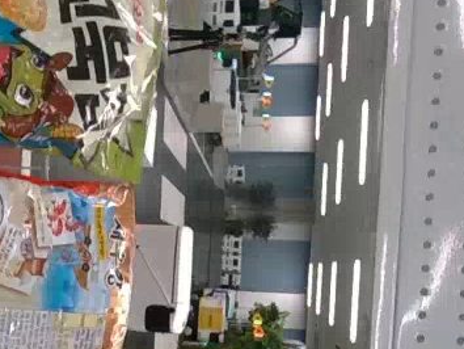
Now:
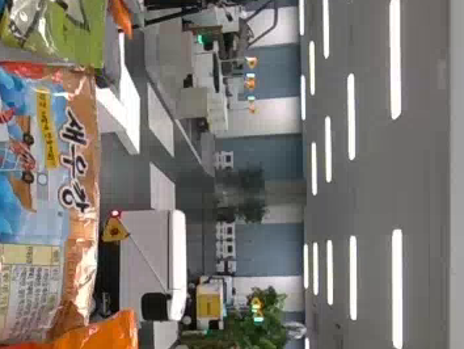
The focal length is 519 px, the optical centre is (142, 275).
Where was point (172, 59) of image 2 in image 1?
[190, 79]
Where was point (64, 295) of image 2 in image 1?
[104, 347]
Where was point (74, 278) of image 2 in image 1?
[111, 335]
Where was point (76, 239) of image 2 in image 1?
[114, 308]
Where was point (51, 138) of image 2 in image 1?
[103, 239]
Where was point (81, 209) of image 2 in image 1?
[120, 287]
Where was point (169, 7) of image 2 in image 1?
[191, 38]
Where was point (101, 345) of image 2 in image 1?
out of view
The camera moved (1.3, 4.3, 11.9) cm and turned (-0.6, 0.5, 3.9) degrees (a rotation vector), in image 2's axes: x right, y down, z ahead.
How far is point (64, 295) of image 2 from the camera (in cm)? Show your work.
Same point in image 1: (104, 347)
Lens distortion: small
With the camera's turn undone = (104, 347) rotated by (0.6, -0.5, -3.9) degrees = (104, 344)
Parallax in y = 344 - 295 = 49 px
Pixels from centre = 344 - 275 = 69 px
Depth = (focal length * move down - pixels from centre * move ahead) / parallax = (519 * 4.3 - 69 * 11.9) / 49 = (2231.7 - 821.1) / 49 = 1410.6 / 49 = 28.8 cm
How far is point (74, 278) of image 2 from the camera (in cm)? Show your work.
Same point in image 1: (111, 335)
Lens distortion: small
With the camera's turn undone = (111, 335) rotated by (0.6, -0.5, -3.9) degrees = (110, 332)
Parallax in y = 332 - 278 = 54 px
Pixels from centre = 332 - 275 = 57 px
Depth = (focal length * move down - pixels from centre * move ahead) / parallax = (519 * 4.3 - 57 * 11.9) / 54 = (2231.7 - 678.3) / 54 = 1553.4 / 54 = 28.8 cm
